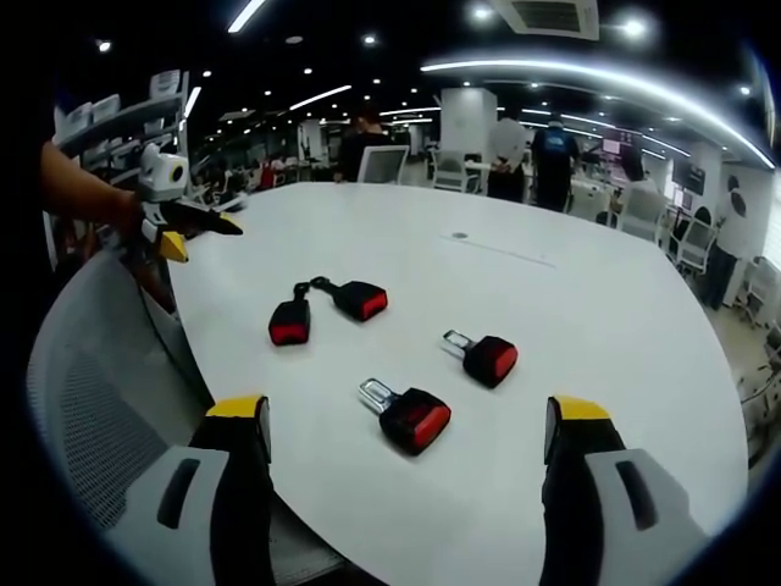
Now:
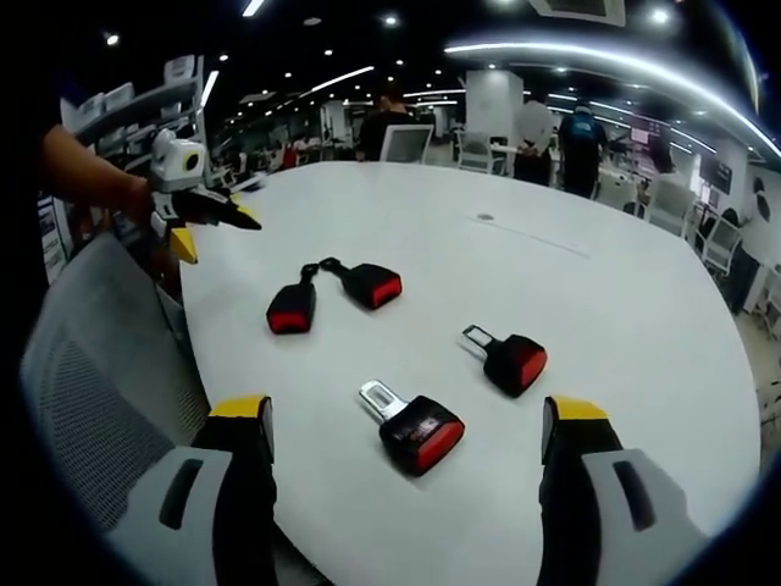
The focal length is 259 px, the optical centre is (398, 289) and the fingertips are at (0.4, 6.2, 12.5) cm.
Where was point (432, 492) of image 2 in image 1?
[428, 468]
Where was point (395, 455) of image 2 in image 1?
[394, 439]
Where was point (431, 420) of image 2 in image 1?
[423, 407]
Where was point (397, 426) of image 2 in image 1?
[394, 414]
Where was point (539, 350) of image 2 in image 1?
[510, 347]
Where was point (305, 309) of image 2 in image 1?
[303, 322]
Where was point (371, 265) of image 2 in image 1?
[359, 282]
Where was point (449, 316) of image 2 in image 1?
[430, 324]
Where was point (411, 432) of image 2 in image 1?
[407, 418]
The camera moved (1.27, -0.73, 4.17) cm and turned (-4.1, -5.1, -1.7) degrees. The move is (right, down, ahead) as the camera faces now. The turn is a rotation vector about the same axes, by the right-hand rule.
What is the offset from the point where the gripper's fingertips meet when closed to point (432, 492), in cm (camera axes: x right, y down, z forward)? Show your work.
In image 1: (428, 468)
Lens distortion: too large to triangulate
Depth by eye ≈ 13.8 cm
Right of the camera ≈ 2.4 cm
Down from the camera ≈ 14.2 cm
From the fingertips = (right, down, depth) − fingertips = (2.4, 14.2, 13.8) − (0.4, 6.2, 12.5) = (2.0, 8.0, 1.3) cm
Between the fingers? no
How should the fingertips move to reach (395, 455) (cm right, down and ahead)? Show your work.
In image 1: (394, 439)
Lens distortion: too large to triangulate
Depth by eye ≈ 15.4 cm
Right of the camera ≈ -0.2 cm
Down from the camera ≈ 11.7 cm
From the fingertips = (right, down, depth) − fingertips = (-0.2, 11.7, 15.4) − (0.4, 6.2, 12.5) = (-0.6, 5.5, 2.9) cm
Between the fingers? no
